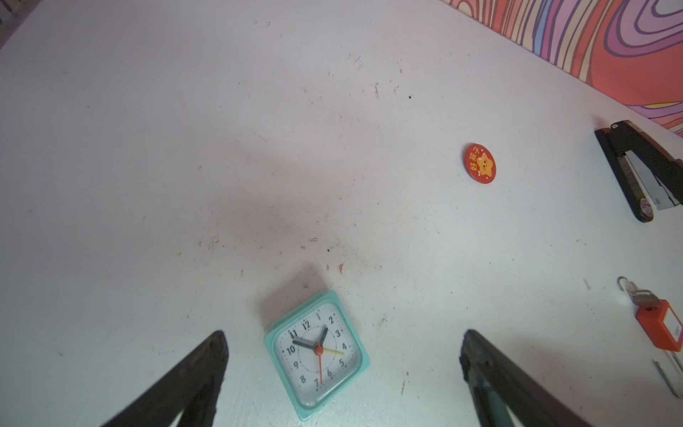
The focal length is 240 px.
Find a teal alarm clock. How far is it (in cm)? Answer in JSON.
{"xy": [316, 350], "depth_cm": 17.0}
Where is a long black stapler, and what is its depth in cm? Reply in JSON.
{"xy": [624, 141], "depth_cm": 37.9}
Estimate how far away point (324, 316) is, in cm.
17.8
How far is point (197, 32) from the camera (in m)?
0.238
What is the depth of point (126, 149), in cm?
19.4
